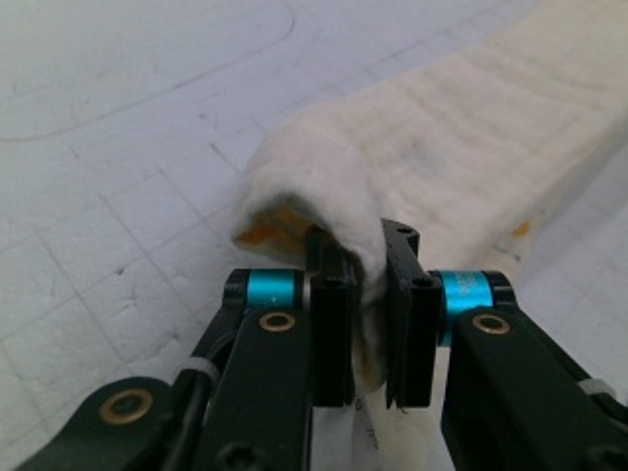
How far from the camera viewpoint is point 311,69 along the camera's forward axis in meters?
0.180

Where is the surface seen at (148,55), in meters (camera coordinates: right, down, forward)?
(-0.067, -0.072, 0.171)

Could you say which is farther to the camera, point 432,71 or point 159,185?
point 432,71

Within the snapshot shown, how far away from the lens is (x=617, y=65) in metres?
0.176

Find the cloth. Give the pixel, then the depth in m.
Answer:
(489, 128), 0.139 m

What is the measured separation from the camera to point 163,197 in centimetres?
13.5

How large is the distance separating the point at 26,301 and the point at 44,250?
0.016 meters

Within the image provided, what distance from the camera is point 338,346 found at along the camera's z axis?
3.09 inches

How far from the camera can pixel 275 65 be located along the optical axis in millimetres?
179

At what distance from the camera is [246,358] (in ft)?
0.204

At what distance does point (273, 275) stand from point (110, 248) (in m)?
0.065

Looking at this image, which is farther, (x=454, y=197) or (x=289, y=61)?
(x=289, y=61)

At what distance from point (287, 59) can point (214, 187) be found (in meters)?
0.075

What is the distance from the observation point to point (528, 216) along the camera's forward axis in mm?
122

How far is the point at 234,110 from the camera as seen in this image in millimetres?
160

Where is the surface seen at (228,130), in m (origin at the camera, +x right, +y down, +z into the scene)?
(-0.031, -0.038, 0.155)

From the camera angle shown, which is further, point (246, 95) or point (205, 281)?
point (246, 95)

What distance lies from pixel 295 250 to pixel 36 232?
79 millimetres
